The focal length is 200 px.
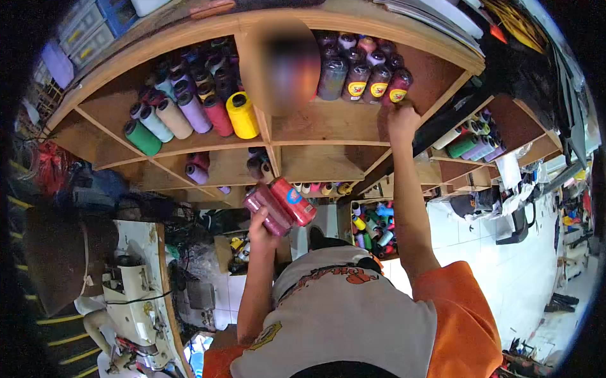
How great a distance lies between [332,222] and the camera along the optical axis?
1362mm

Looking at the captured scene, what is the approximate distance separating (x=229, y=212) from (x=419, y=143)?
1384mm

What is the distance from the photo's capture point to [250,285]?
356mm

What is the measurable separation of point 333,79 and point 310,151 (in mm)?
381

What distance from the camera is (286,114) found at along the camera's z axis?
407 mm

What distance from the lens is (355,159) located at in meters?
0.747

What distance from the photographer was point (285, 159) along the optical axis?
0.773 m

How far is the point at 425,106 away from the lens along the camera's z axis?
328 millimetres

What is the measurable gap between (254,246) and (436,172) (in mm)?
877

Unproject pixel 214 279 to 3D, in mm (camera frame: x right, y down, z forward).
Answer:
(-583, 585, 1089)

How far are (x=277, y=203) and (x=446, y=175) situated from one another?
112.7cm

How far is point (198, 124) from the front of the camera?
0.373 m

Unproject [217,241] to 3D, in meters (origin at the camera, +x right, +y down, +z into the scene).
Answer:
(-0.481, 0.291, 1.002)

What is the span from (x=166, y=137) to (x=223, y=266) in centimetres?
84.1

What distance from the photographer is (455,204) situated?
144.4cm

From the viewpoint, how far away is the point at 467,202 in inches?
56.88

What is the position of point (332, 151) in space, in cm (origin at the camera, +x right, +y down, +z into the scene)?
(11.4, -14.5, 73.1)

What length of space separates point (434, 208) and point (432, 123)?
4.254ft
